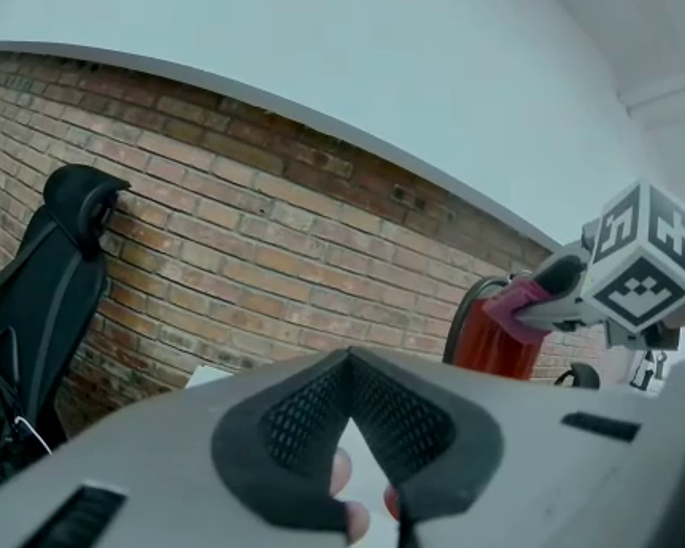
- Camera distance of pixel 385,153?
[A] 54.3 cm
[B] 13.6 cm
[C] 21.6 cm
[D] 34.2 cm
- A
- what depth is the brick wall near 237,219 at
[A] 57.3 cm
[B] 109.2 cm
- A
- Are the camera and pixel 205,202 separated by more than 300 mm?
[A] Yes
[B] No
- A
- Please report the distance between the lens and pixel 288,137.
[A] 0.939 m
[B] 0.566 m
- B
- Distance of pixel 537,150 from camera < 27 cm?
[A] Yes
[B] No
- B
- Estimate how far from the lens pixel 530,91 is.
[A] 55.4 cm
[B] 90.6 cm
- A
